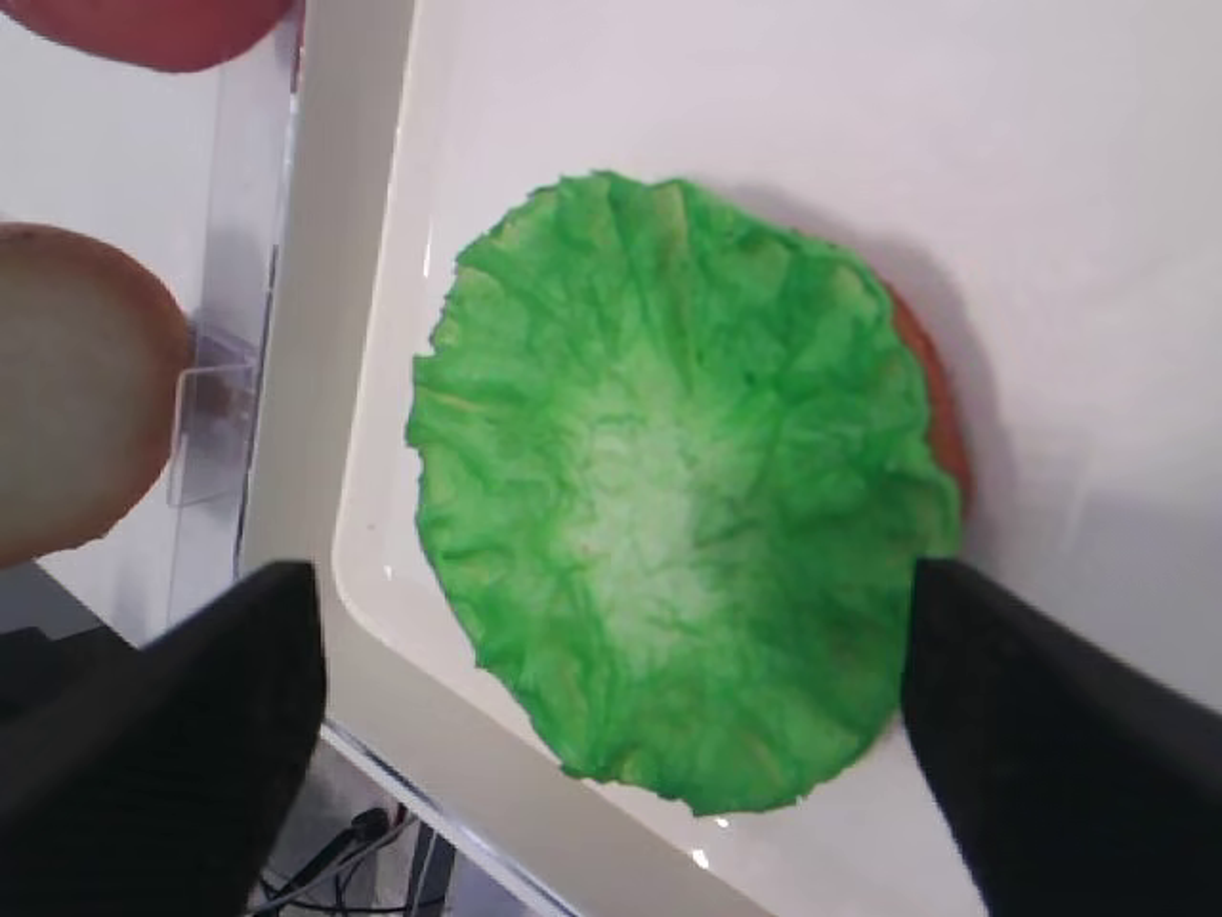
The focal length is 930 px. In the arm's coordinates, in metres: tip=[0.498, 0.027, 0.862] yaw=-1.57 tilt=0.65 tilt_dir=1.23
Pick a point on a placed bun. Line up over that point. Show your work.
Placed bun: pixel (96, 339)
Spot straight below the gripper: (775, 535)
Error right in the picture ≈ -0.197 m
Error up in the picture ≈ 0.025 m
Picture right, in the arm's axes = (cos(yaw), sin(yaw)) = (cos(-1.57), sin(-1.57)) = (0.001, -1.000)
Picture up, in the arm's axes = (-sin(yaw), cos(yaw)) = (1.000, 0.001)
Move = error right × picture right + error up × picture up = -0.197 × (0.001, -1.000) + 0.025 × (1.000, 0.001) = (0.025, 0.197) m
New position = tip + move = (0.498, 0.027) + (0.025, 0.197) = (0.523, 0.224) m
Length of the move = √(0.025² + 0.197²) = 0.199 m
Lined up before moving (within 0.02 m)? 0.199 ≥ 0.02, so no
